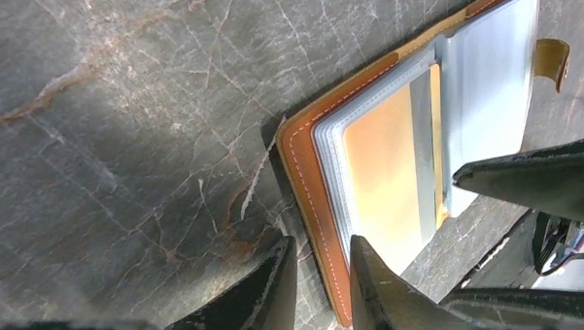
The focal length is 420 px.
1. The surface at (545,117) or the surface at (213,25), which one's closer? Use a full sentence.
Weighing the surface at (213,25) against the surface at (545,117) for camera distance, the nearer is the surface at (213,25).
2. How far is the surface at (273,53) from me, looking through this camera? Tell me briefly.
The surface at (273,53) sits 0.123 metres from the camera.
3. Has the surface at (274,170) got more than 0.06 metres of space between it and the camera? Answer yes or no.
Yes.
